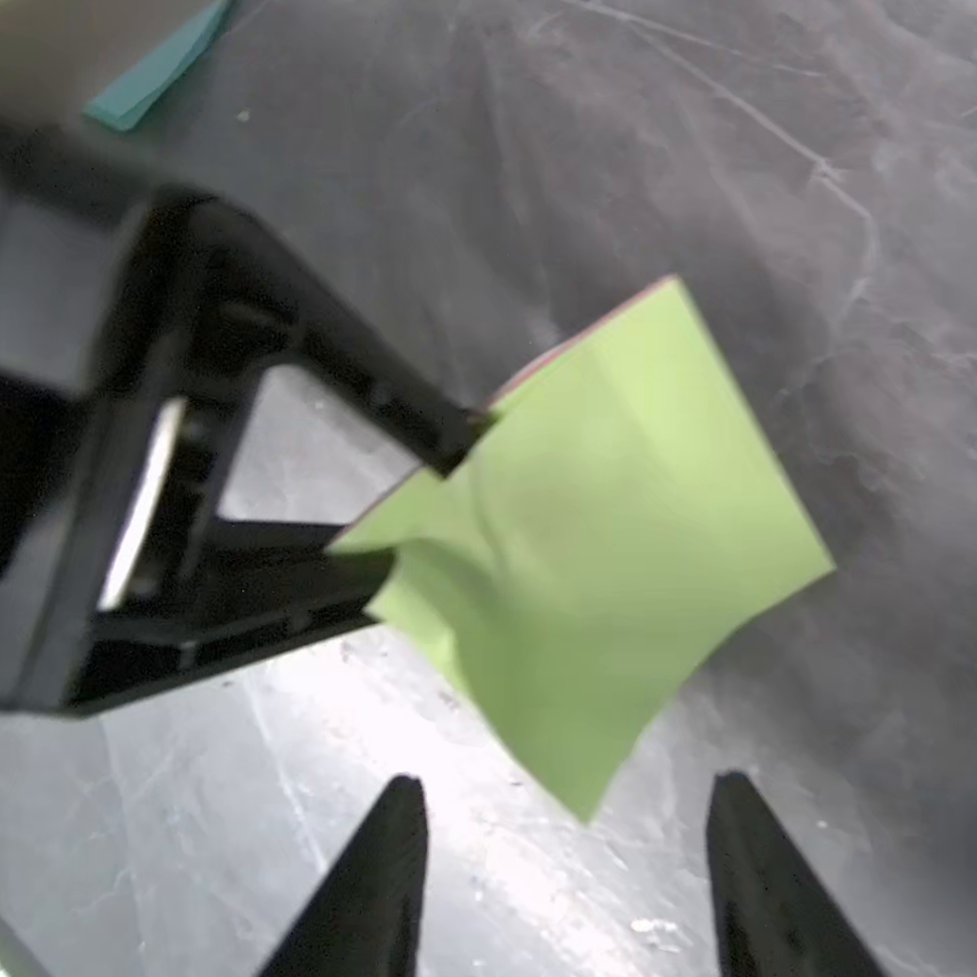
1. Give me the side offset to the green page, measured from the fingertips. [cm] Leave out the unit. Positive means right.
+1.3
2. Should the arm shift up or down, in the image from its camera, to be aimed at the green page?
up
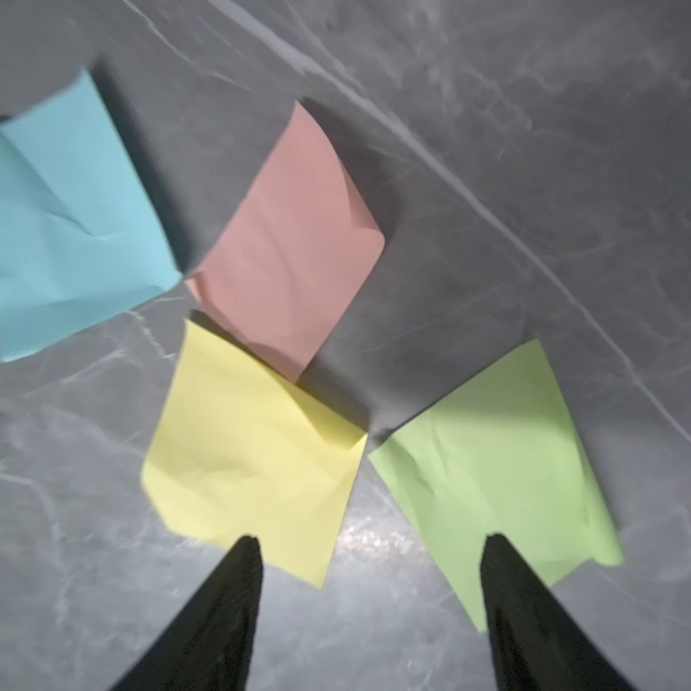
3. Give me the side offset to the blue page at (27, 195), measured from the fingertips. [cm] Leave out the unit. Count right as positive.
-12.7
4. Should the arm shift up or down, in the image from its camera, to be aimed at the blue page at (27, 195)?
up
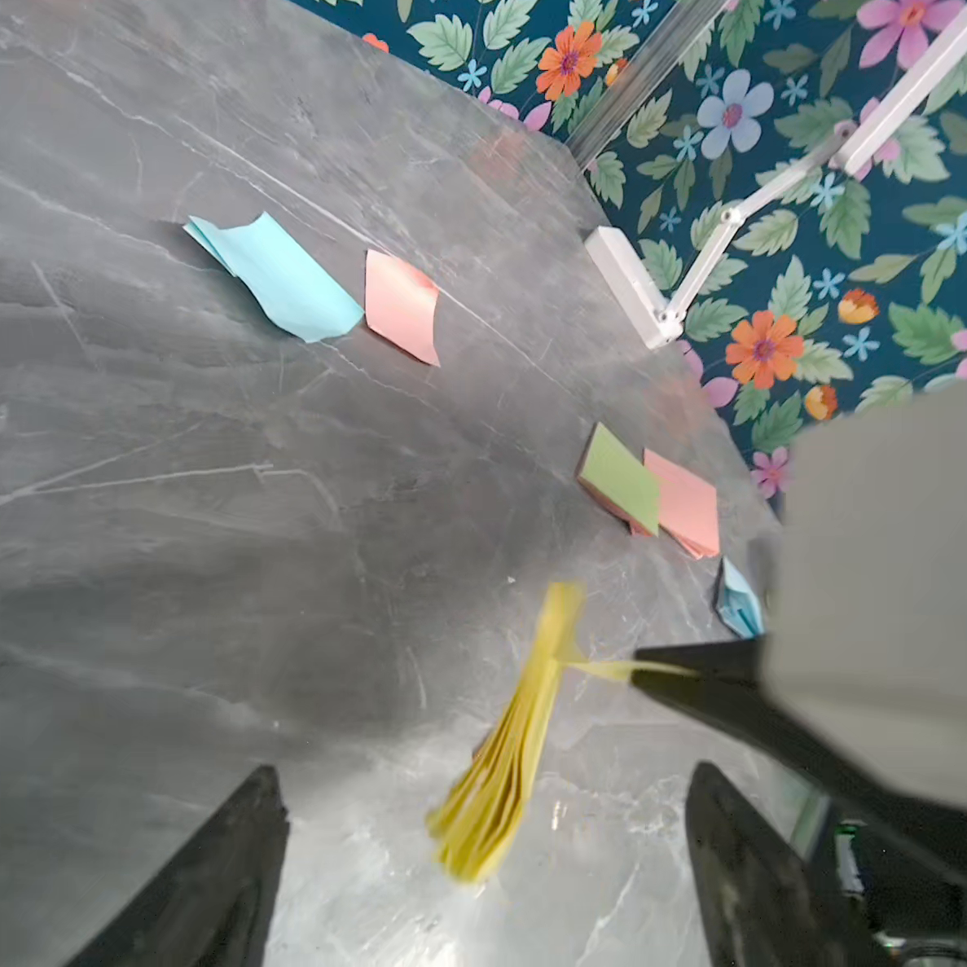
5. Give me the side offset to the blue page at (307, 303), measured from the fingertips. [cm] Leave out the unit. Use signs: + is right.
-10.5
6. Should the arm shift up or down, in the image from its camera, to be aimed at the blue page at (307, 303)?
up
